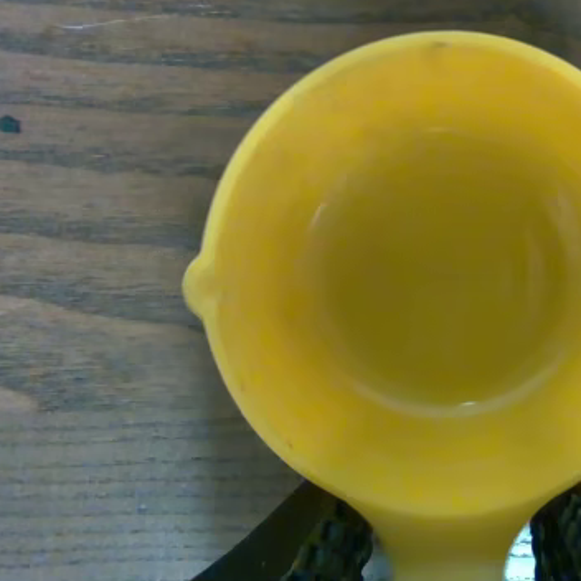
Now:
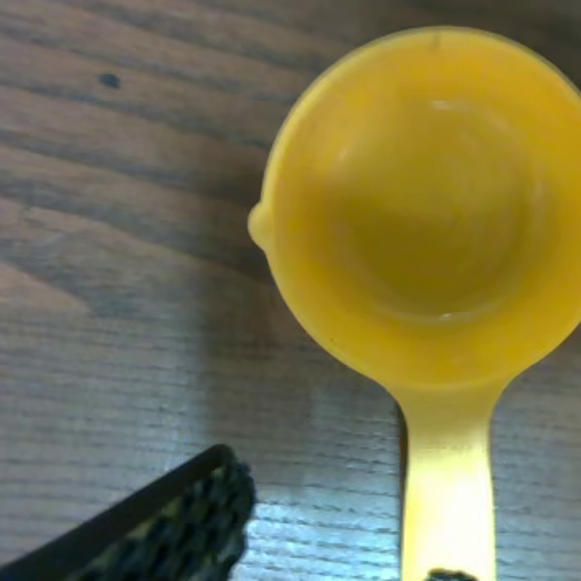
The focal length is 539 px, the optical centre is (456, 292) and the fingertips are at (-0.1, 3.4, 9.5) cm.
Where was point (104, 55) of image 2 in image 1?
out of view
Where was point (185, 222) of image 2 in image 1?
[131, 282]
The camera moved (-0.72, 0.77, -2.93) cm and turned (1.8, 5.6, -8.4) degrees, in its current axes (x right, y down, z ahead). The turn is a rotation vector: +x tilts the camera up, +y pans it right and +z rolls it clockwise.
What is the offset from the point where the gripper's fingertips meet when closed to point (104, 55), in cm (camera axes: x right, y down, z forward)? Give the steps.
Match in image 1: out of view, so can't triangulate
Depth by eye ≈ 11.6 cm
Right of the camera ≈ -7.7 cm
Down from the camera ≈ -5.2 cm
Offset = (right, down, depth) − fingertips = (-7.7, -5.2, 11.6) − (-0.1, 3.4, 9.5) = (-7.6, -8.6, 2.1) cm
Between the fingers? no
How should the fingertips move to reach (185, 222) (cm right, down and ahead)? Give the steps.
Match in image 1: (131, 282)
Lens distortion: small
With the camera's turn undone = (131, 282) rotated by (-1.8, -5.6, 8.4) degrees = (59, 244)
Parallax in x = 59 − 185 = -126 px
Pixels from centre = 59 − 456 = -397 px
Depth = (focal length × move right − pixels from centre × move ahead) / parallax = (539 × (-0.72) − (-397) × (-2.93)) / (-126) = (-388.08 − 1163.21) / (-126) = -1551.29 / (-126) = 12.3 cm
Right of the camera = (x − centre x) × depth / focal length = (185 − 456) × 12.3 / 539 = -6.2 cm
Down from the camera = (y − centre y) × depth / focal length = (222 − 292) × 12.3 / 539 = -1.6 cm
Offset = (right, down, depth) − fingertips = (-6.2, -1.6, 12.3) − (-0.1, 3.4, 9.5) = (-6.1, -5.0, 2.8) cm
Between the fingers? no
